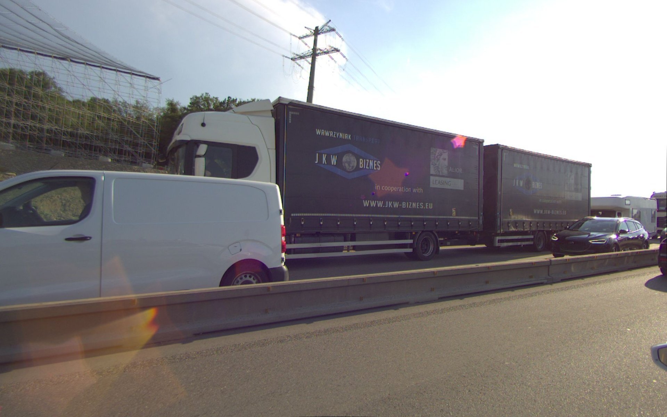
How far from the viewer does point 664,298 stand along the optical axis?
6.18m

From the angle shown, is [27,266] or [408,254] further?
[408,254]

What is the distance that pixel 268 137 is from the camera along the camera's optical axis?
808 centimetres

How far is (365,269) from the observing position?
8483 millimetres

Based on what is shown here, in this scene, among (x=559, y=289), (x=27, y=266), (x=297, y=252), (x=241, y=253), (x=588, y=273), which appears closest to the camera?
(x=27, y=266)

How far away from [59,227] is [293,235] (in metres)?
2.85

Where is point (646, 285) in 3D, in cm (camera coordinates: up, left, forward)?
(-153, -665, 732)

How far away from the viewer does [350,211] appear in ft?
30.5

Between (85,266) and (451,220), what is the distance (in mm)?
10073

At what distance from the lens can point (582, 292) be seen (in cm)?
653

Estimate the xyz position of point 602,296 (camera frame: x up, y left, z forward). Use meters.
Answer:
(-1.50, -4.90, 6.28)

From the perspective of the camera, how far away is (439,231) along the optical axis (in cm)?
1234

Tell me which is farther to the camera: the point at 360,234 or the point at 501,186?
the point at 501,186

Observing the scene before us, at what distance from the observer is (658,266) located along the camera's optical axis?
8.59 metres

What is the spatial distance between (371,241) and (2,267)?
7.59 meters

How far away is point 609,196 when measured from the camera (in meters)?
19.3

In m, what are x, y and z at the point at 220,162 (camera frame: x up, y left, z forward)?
(1.30, 3.21, 9.50)

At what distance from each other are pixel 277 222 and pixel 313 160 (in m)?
3.68

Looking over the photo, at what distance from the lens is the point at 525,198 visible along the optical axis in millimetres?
13779

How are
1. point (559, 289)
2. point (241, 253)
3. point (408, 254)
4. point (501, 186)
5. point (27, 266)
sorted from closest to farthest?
point (27, 266) → point (241, 253) → point (559, 289) → point (408, 254) → point (501, 186)

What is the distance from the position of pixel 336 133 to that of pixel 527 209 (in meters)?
9.47

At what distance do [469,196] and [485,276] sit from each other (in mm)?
5682

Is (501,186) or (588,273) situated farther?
(501,186)
